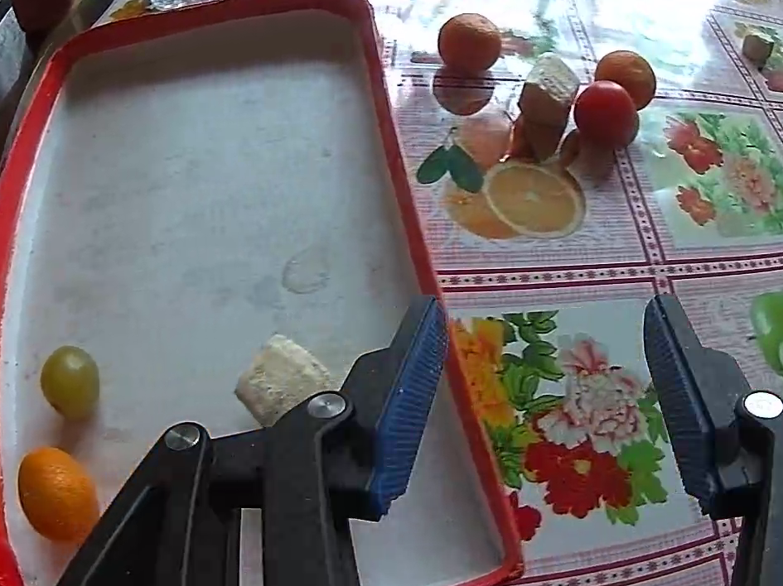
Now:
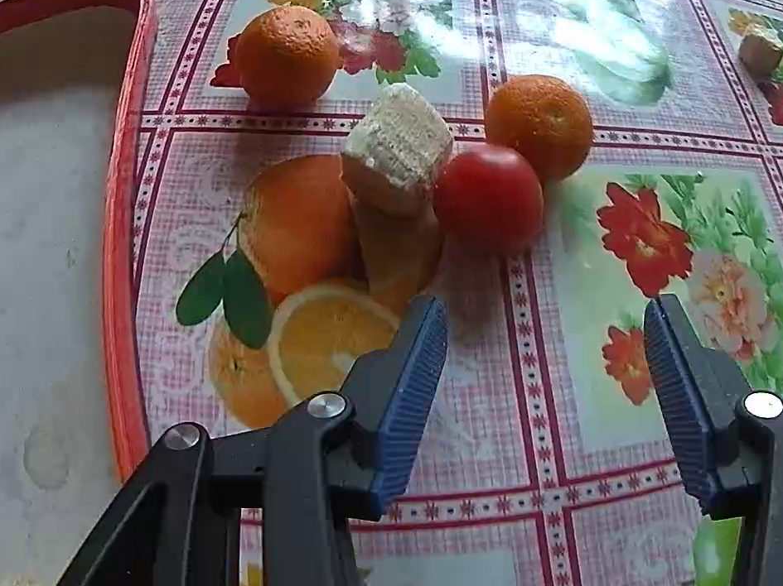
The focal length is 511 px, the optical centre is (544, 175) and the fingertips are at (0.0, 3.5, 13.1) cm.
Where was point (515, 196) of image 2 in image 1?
[622, 105]
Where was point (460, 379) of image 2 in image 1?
[598, 205]
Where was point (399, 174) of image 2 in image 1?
[558, 95]
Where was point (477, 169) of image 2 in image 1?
[600, 93]
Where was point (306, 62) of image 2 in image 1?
[488, 43]
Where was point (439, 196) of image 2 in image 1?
[577, 111]
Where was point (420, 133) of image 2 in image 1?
[564, 76]
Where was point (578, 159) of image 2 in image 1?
[650, 97]
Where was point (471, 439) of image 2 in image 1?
[609, 236]
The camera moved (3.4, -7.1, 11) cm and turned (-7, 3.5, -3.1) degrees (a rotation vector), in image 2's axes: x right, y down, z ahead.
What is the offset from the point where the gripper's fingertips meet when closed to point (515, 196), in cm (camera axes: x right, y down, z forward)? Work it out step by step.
In image 1: (622, 105)
Lens distortion: small
With the camera's turn undone = (622, 105) rotated by (7, -3.5, 3.1) degrees = (597, 44)
Parallax in y = 44 - 196 = -152 px
Pixels from centre = 44 - 175 = -131 px
Depth = (focal length * move down - pixels from centre * move ahead) / parallax = (511 * (-7.1) - (-131) * 11) / (-152) = (-3628.1 - (-1441)) / (-152) = -2187.1 / (-152) = 14.4 cm
Right of the camera = (x - centre x) * depth / focal length = (515 - 544) * 14.4 / 511 = -0.8 cm
Down from the camera = (y - centre y) * depth / focal length = (196 - 175) * 14.4 / 511 = 0.6 cm
From the fingertips = (right, down, depth) - fingertips = (-0.8, 0.6, 14.4) - (0.0, 3.5, 13.1) = (-0.8, -2.9, 1.3) cm
Between the fingers? no
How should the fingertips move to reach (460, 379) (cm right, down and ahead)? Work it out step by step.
In image 1: (598, 205)
Lens distortion: small
With the camera's turn undone = (598, 205) rotated by (7, -3.5, 3.1) degrees = (567, 145)
Parallax in y = 145 - 379 = -234 px
Pixels from centre = 145 - 175 = -30 px
Depth = (focal length * move down - pixels from centre * move ahead) / parallax = (511 * (-7.1) - (-30) * 11) / (-234) = (-3628.1 - (-330)) / (-234) = -3298.1 / (-234) = 14.1 cm
Right of the camera ~ -2.5 cm
Down from the camera ~ 6.0 cm
From the fingertips = (right, down, depth) - fingertips = (-2.5, 6.0, 14.1) - (0.0, 3.5, 13.1) = (-2.5, 2.5, 1.0) cm
Between the fingers? no
